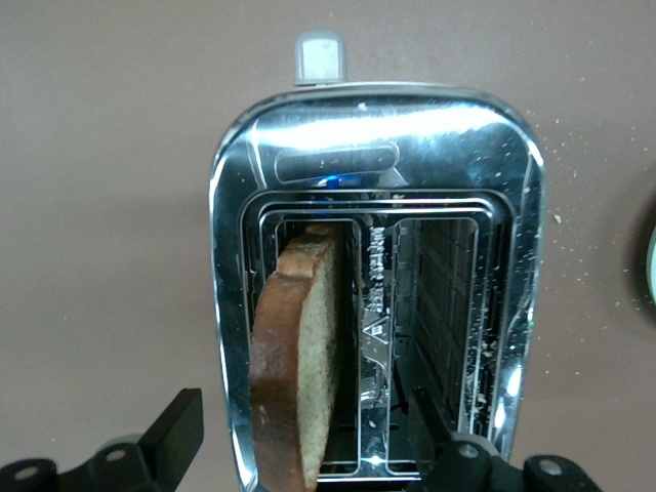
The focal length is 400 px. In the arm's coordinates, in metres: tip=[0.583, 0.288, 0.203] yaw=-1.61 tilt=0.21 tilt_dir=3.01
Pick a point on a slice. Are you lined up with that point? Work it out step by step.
Slice: at (292, 373)
Going straight down, the gripper lands at: (306, 400)
Error right in the image ≈ -0.002 m
Error up in the image ≈ 0.025 m
Image right, in the arm's axes = (cos(yaw), sin(yaw)) = (cos(-1.61), sin(-1.61)) = (-0.039, -0.999)
Image up, in the arm's axes = (-sin(yaw), cos(yaw)) = (0.999, -0.039)
Move = error right × image right + error up × image up = -0.002 × (-0.039, -0.999) + 0.025 × (0.999, -0.039) = (0.025, 0.001) m
Target = tip + move = (0.583, 0.288) + (0.025, 0.001) = (0.608, 0.289) m
Length of the move = √(0.025² + 0.001²) = 0.025 m
Lined up (within 0.02 m)? 0.025 ≥ 0.02, so no
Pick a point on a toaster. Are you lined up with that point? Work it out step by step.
Toaster: at (426, 171)
Going straight down, the gripper lands at: (306, 400)
Error right in the image ≈ 0.052 m
Error up in the image ≈ 0.090 m
Image right, in the arm's axes = (cos(yaw), sin(yaw)) = (cos(-1.61), sin(-1.61)) = (-0.039, -0.999)
Image up, in the arm's axes = (-sin(yaw), cos(yaw)) = (0.999, -0.039)
Move = error right × image right + error up × image up = 0.052 × (-0.039, -0.999) + 0.090 × (0.999, -0.039) = (0.088, -0.055) m
Target = tip + move = (0.583, 0.288) + (0.088, -0.055) = (0.671, 0.233) m
Length of the move = √(0.088² + (-0.055)²) = 0.104 m
Lined up (within 0.02 m)? 0.104 ≥ 0.02, so no
